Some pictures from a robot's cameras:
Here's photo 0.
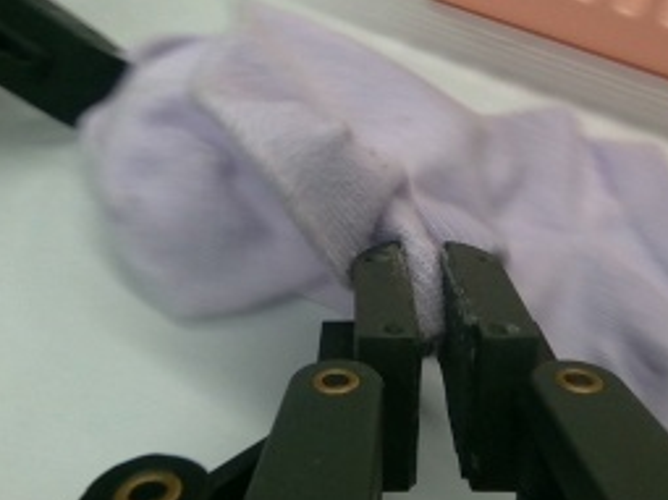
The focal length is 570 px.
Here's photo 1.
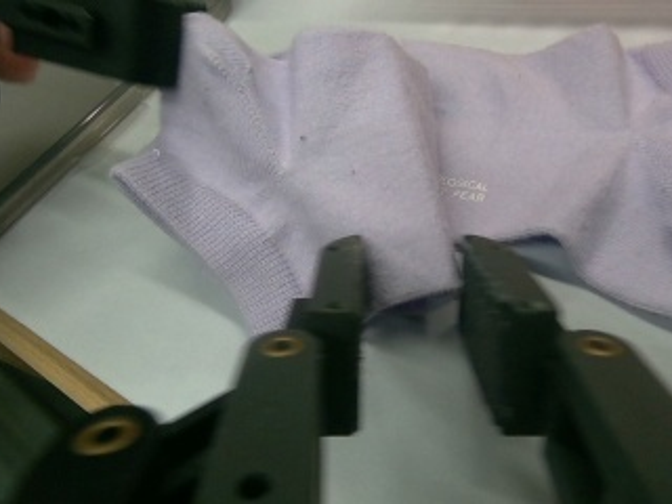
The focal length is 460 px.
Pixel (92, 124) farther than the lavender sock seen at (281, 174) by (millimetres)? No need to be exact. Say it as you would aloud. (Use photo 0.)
Sixty-two millimetres.
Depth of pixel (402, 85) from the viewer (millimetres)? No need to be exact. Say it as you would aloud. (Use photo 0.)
One hundred fifty-two millimetres.
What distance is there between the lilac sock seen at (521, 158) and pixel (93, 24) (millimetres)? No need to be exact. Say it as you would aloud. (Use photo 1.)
One hundred thirteen millimetres.
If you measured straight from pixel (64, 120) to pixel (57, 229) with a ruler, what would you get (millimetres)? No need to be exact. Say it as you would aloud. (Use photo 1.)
Seventy-nine millimetres.
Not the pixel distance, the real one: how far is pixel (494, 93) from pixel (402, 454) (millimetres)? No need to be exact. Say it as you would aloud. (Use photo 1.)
One hundred five millimetres.
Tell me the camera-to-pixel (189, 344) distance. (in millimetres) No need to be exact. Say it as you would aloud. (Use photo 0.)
One hundred twenty-eight millimetres.
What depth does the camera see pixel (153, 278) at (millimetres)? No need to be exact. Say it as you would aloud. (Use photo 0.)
One hundred twenty-three millimetres.
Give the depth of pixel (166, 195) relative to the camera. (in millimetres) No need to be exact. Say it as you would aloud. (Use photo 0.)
One hundred twenty-one millimetres.
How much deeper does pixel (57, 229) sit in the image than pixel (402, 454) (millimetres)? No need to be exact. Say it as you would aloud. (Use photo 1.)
One hundred millimetres.
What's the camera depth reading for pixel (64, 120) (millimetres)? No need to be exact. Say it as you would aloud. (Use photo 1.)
Two hundred forty-four millimetres.
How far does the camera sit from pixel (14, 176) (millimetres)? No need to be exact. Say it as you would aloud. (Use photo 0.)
One hundred sixty-two millimetres.
